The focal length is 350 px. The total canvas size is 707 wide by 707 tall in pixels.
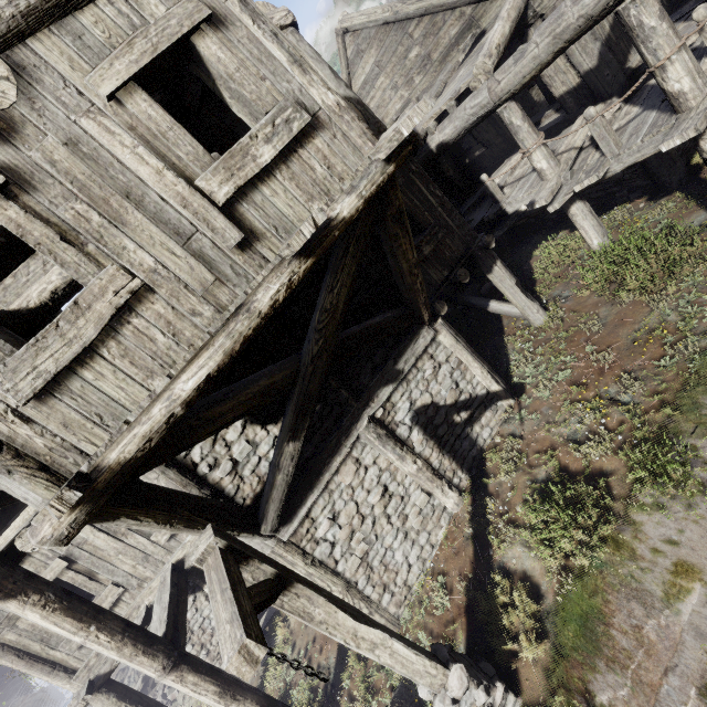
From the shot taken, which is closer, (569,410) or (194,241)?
(194,241)

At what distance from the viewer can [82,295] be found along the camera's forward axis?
2.98 m

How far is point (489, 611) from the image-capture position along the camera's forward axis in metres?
5.31

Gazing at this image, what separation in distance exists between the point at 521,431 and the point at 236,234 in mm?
6414

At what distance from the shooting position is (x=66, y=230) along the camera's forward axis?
3000mm

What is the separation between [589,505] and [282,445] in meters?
4.45

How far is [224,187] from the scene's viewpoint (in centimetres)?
337

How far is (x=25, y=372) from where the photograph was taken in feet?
9.25

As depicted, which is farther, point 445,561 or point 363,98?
point 363,98

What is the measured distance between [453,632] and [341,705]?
293 centimetres

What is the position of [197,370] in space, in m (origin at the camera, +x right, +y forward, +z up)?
(-1.45, 3.27, -0.16)

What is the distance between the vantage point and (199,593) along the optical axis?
32.4 ft

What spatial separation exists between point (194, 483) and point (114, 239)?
3677 mm

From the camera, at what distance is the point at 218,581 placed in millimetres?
2770

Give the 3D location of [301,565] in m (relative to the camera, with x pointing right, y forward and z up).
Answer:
(-0.87, 5.88, -3.52)

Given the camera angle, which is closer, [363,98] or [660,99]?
[660,99]

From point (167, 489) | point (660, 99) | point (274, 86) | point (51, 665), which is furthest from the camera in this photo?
point (51, 665)

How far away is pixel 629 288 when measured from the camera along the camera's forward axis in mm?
7309

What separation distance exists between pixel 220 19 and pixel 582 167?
691 centimetres

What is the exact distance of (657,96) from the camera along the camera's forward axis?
6402 mm

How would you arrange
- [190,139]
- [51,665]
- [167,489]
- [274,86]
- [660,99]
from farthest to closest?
[51,665] > [660,99] > [167,489] > [274,86] > [190,139]

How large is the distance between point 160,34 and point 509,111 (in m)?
6.64

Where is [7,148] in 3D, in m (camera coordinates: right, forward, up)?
(-2.79, 2.84, 1.65)
